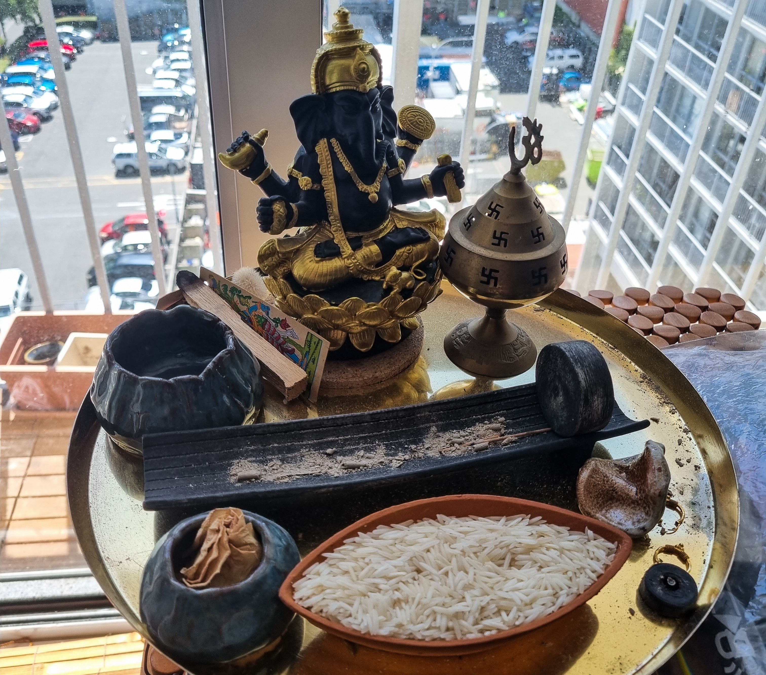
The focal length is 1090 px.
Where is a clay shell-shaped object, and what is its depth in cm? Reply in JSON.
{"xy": [627, 490], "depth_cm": 45.1}
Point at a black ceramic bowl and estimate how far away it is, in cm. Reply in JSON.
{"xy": [173, 377], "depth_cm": 47.7}
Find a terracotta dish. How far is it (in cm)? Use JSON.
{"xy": [454, 509], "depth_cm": 43.7}
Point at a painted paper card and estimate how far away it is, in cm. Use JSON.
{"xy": [276, 329], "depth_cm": 51.2}
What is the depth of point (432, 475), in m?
0.45
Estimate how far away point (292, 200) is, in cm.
50.5
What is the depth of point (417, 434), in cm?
47.1
